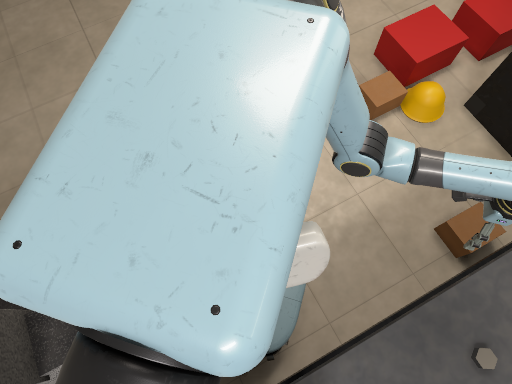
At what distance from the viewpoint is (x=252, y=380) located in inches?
61.09

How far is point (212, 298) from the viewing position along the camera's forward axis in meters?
0.198

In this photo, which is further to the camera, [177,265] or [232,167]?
[232,167]

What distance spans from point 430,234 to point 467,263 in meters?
0.221

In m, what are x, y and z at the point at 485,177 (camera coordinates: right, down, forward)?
(0.404, -0.026, 0.585)

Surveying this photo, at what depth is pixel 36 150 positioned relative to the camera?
2047 millimetres

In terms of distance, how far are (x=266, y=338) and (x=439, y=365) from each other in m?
0.920

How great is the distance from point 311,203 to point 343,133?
1.326m

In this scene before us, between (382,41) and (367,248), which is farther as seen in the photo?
(382,41)

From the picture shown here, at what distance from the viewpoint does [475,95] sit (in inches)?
76.51

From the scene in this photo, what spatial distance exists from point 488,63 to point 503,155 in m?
0.675

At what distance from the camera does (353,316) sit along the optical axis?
1637mm

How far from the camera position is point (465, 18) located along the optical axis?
2.114 metres

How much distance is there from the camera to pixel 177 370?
0.214 meters

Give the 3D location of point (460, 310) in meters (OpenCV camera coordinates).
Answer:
(0.576, 0.334, 0.936)

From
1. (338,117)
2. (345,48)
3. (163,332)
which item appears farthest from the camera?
(338,117)

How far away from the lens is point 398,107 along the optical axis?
2065 mm

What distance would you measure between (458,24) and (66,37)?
269.2cm

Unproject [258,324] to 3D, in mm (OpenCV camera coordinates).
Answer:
(1, 79, 198)

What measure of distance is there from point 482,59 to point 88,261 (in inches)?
105.56

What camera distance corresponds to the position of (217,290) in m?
0.199

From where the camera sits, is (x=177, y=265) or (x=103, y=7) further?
(x=103, y=7)

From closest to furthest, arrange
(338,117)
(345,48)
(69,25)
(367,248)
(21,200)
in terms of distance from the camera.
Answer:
1. (21,200)
2. (345,48)
3. (338,117)
4. (367,248)
5. (69,25)
